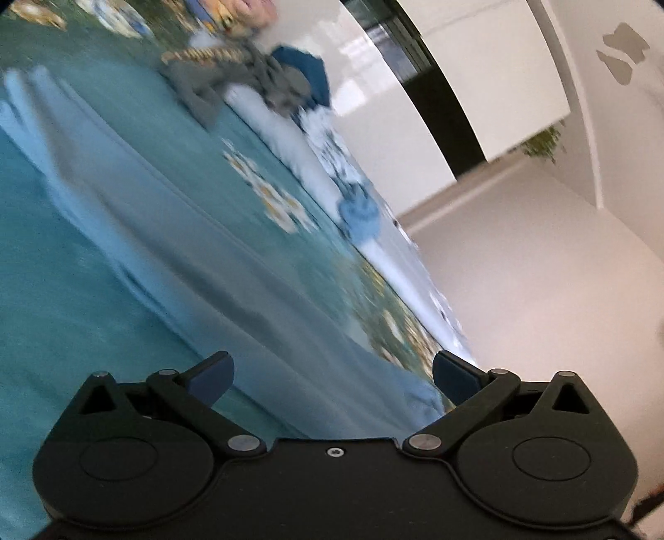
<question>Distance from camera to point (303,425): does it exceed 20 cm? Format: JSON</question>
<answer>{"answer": true}</answer>
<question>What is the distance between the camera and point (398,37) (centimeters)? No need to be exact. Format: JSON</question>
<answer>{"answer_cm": 142}</answer>
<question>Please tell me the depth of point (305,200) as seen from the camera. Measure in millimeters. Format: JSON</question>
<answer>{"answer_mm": 611}</answer>
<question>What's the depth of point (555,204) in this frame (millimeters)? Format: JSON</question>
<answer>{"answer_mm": 2505}</answer>
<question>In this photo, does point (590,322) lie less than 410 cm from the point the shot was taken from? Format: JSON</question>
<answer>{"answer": true}</answer>
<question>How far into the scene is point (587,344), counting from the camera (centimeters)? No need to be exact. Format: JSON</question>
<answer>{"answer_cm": 163}</answer>
